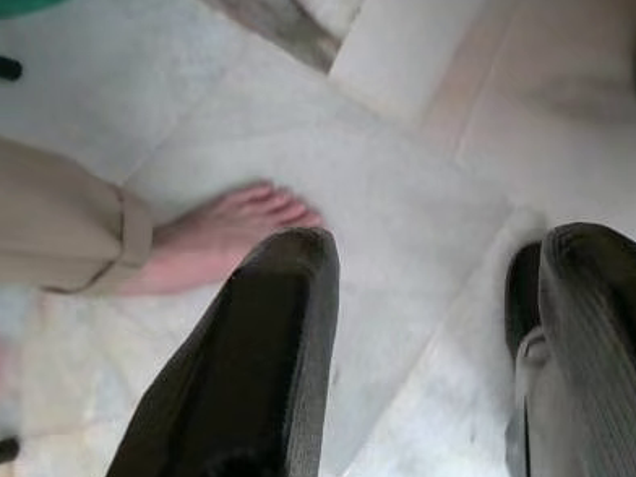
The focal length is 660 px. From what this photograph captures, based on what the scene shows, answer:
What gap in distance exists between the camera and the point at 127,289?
628mm

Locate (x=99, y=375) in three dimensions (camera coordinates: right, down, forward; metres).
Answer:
(-0.222, 0.141, 0.710)

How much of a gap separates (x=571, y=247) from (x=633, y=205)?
553 millimetres

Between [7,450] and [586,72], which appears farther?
[7,450]

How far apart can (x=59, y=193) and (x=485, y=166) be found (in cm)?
37.0

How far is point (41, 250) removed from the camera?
0.482 metres

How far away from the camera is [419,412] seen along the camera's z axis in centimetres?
61.9

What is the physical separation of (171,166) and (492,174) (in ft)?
1.098

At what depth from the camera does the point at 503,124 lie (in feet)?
2.017

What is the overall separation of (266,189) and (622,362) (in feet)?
2.005

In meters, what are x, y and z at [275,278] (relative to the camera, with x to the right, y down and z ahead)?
(-0.005, 0.005, 0.077)

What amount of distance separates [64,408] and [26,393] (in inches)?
1.82

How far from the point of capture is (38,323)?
73.3 cm

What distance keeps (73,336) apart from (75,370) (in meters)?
0.035

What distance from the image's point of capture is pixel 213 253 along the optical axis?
0.637 meters

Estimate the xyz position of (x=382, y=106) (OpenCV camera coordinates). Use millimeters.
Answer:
(65, -132, 649)

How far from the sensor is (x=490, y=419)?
1.968 feet

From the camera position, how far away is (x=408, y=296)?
629 millimetres

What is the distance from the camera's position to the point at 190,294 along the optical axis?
27.15 inches

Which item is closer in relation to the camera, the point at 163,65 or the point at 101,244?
the point at 101,244
